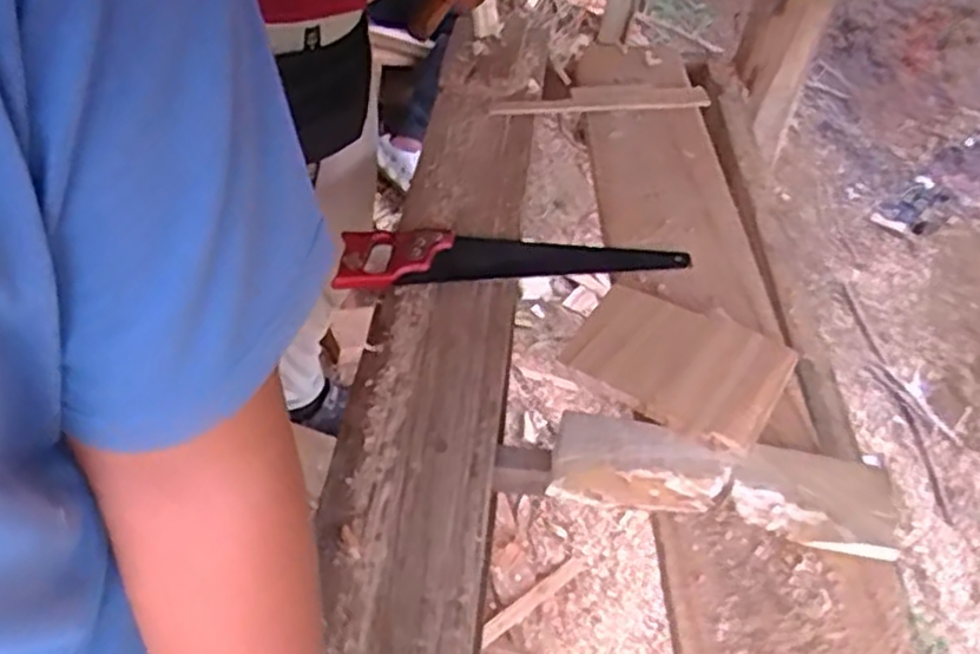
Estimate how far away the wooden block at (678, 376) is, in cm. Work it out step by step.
Edges: (586, 319), (773, 412)
True span ≈ 20.8 cm
Span in pixels = √((773 − 586)² + (412 − 319)²) = 209 px
Focal length ≈ 830 px
Distance from the camera = focal length × true span ÷ span in pixels = 830 × 20.8 ÷ 209 = 82.6 cm
